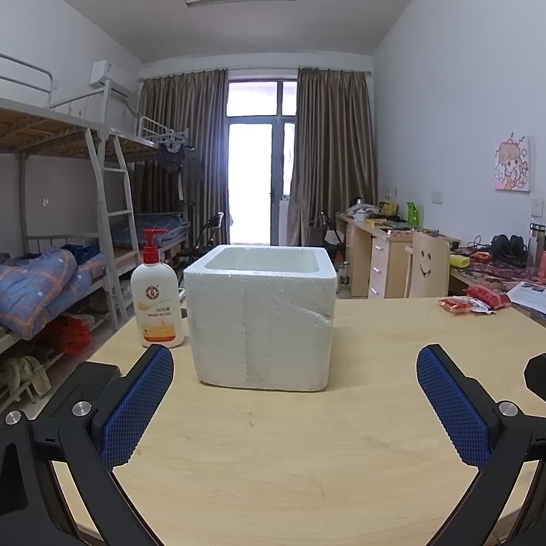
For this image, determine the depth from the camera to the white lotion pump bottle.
About 401 mm
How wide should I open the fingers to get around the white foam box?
About 170 mm
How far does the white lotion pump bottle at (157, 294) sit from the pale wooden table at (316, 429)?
About 292 mm
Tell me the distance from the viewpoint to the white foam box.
About 317 mm
